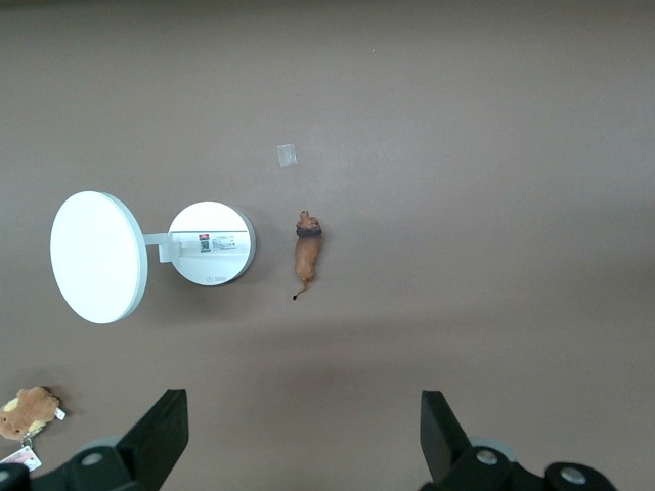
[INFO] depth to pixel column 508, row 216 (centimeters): 57
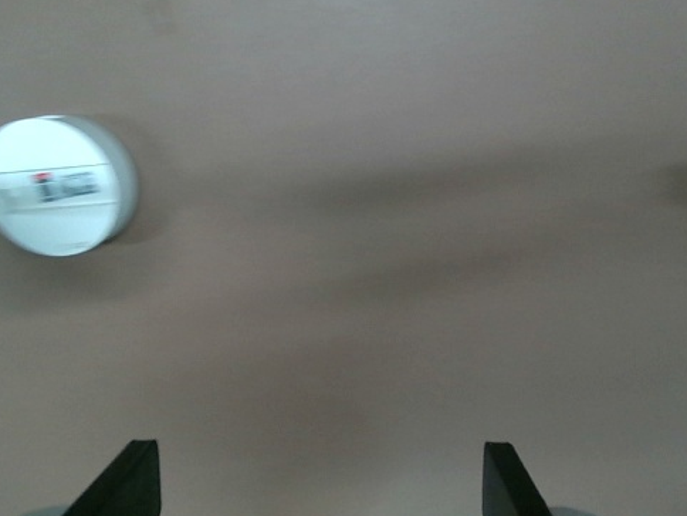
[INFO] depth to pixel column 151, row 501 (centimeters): 15
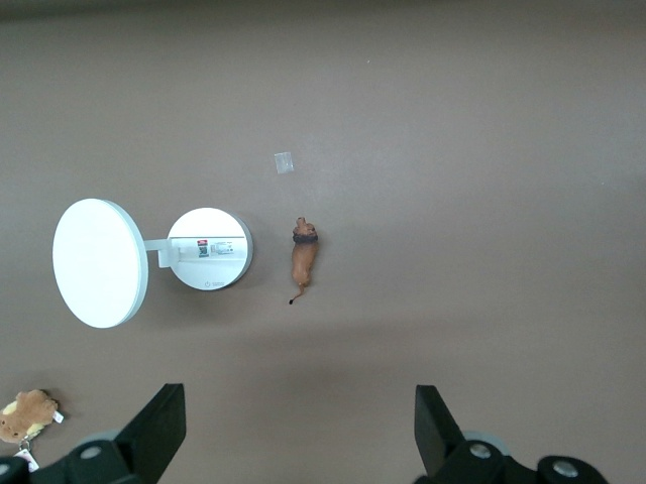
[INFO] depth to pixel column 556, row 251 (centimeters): 57
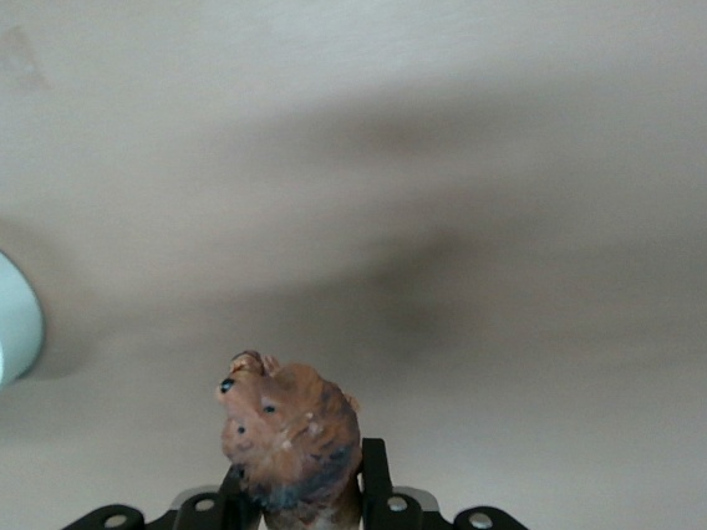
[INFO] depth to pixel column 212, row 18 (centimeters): 23
